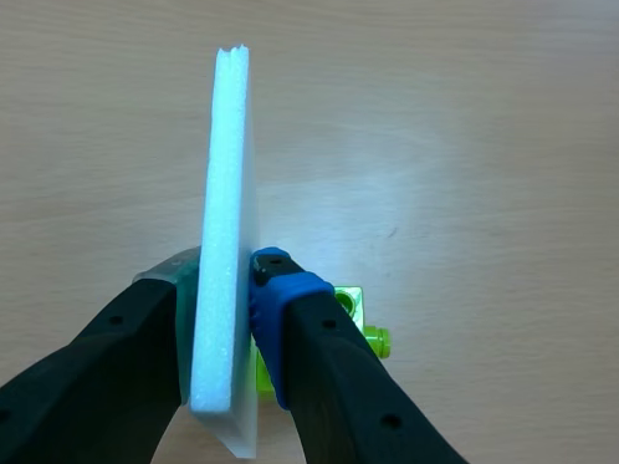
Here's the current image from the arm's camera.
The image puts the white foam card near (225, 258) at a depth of 8.9 cm.
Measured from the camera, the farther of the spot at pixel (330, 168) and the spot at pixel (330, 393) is the spot at pixel (330, 168).
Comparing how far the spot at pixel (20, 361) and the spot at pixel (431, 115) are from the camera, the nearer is the spot at pixel (20, 361).
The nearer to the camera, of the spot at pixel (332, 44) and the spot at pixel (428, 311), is the spot at pixel (428, 311).
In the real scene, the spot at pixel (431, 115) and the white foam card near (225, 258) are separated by 16.8 cm, point to point.
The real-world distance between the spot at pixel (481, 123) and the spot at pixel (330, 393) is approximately 19.2 cm.
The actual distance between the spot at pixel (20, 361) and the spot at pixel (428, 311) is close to 14.7 cm.
